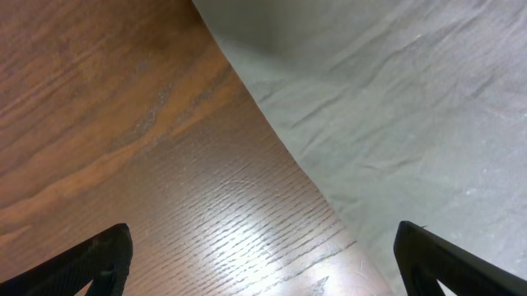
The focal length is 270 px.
Tell me how the hand must move, in its own frame, to be at the grey cloth at pixel (384, 79). I need it in centimeters. -> Right by 8.8 centimeters, up by 3.6 centimeters, forward by 12.3 centimeters
